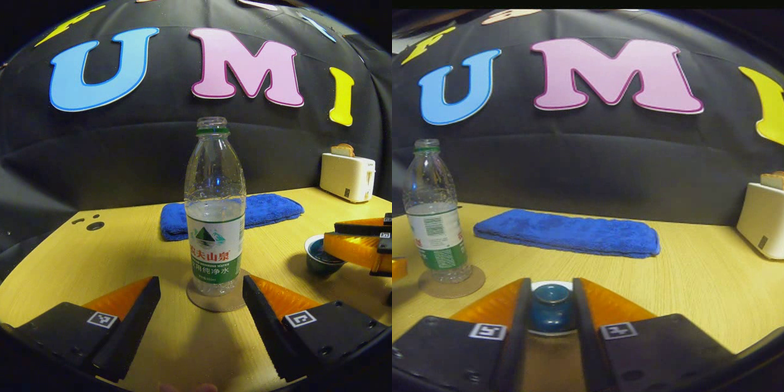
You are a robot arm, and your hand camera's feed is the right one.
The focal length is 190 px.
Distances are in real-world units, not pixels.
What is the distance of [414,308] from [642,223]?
0.44 metres

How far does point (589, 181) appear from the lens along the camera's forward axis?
0.47 metres

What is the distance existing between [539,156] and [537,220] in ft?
0.59

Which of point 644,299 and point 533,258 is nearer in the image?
point 644,299

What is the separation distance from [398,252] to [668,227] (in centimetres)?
60.6

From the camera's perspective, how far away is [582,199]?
0.49 meters

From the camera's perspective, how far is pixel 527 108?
15.70 inches

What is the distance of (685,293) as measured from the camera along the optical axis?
18.9 centimetres

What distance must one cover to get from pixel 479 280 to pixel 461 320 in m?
0.17

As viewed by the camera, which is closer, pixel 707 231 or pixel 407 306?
pixel 407 306

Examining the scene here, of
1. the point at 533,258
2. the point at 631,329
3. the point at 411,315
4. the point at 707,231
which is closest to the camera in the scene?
the point at 631,329

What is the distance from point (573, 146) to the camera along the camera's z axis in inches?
17.06

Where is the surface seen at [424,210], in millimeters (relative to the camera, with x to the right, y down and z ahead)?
(-160, 10, 136)

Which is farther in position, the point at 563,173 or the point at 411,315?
the point at 563,173

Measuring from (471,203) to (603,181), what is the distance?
1.441 ft

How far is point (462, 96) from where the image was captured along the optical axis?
378mm

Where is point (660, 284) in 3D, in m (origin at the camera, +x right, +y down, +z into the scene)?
(0.104, 0.127, 0.215)

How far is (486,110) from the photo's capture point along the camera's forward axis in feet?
1.32

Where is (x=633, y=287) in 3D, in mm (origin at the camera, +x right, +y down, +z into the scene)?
(63, 128, 213)

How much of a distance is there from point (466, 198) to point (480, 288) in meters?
0.48

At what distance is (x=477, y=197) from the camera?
538 millimetres

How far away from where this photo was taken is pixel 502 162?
0.47 meters

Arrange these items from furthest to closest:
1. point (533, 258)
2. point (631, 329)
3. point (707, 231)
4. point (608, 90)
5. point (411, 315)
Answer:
point (707, 231), point (608, 90), point (533, 258), point (411, 315), point (631, 329)
